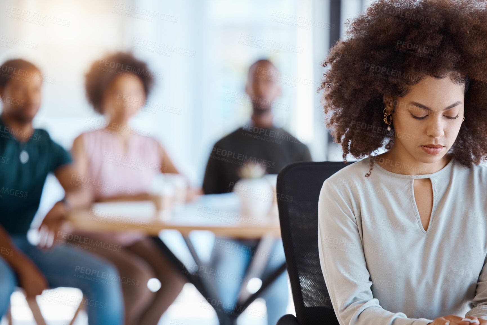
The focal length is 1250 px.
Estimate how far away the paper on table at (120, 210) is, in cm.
424.4
